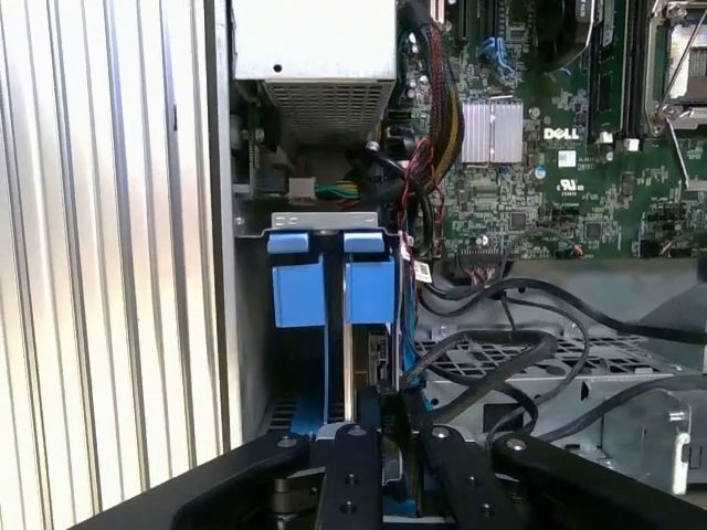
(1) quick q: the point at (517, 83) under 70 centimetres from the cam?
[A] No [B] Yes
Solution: B
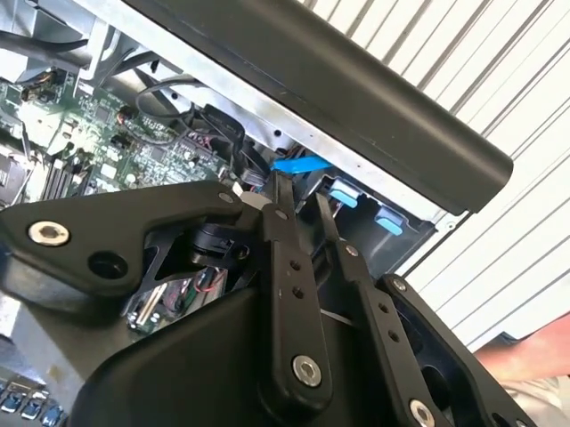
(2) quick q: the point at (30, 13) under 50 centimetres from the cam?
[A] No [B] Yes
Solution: B
